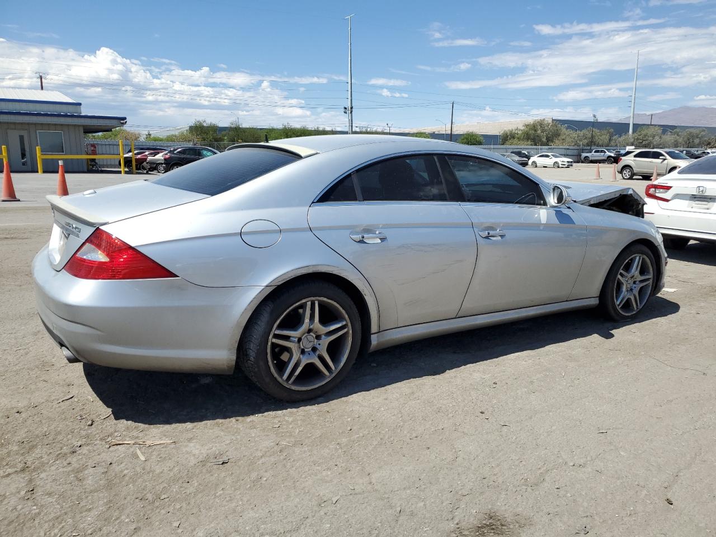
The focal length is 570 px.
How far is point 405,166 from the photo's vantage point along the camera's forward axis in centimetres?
369

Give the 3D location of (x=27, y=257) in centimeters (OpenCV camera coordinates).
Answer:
(-400, -14, 689)

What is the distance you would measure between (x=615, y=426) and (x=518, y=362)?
0.94 m

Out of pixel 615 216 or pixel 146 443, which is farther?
pixel 615 216

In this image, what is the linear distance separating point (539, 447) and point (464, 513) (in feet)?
2.30

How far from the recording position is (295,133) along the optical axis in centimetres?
6175

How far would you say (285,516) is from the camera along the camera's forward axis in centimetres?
229

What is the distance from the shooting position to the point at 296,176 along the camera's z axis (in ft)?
10.8

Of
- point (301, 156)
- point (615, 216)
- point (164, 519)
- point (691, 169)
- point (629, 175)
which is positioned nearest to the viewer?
point (164, 519)

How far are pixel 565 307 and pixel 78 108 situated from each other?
38.7 meters

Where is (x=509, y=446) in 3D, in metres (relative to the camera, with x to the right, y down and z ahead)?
(0.76, 0.89, 2.85)

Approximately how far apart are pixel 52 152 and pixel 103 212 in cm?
3590

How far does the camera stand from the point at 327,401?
3.28 m

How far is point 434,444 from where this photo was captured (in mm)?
2844

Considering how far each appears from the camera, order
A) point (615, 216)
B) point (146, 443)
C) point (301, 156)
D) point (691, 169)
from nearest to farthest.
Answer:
1. point (146, 443)
2. point (301, 156)
3. point (615, 216)
4. point (691, 169)

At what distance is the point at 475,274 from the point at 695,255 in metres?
6.05

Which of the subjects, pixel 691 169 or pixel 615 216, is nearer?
pixel 615 216

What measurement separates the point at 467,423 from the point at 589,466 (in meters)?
0.64

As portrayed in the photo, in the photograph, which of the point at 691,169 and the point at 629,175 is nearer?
the point at 691,169

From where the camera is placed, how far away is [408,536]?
2189 mm

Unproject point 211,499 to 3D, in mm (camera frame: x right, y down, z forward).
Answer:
(-614, 964, 2381)

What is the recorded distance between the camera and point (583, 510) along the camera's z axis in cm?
237

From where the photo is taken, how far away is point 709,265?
24.5ft
